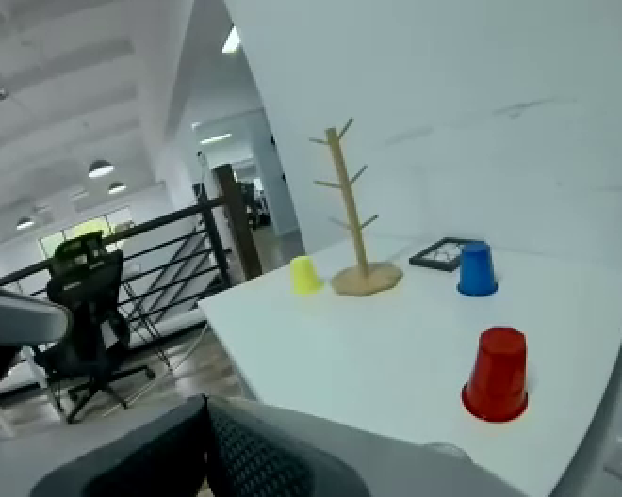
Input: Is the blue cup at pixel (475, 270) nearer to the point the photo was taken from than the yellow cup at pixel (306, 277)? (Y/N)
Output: Y
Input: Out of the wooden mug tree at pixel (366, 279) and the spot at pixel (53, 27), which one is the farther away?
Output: The spot at pixel (53, 27) is farther.
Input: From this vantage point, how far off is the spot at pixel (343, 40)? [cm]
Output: The camera is 76.9 centimeters from the spot at pixel (343, 40).
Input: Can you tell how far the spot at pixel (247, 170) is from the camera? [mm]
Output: It's about 4607 millimeters away.
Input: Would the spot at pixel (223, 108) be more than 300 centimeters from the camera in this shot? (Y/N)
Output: Y
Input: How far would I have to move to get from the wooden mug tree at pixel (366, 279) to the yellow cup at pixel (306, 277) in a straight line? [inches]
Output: 5.3 inches or so.
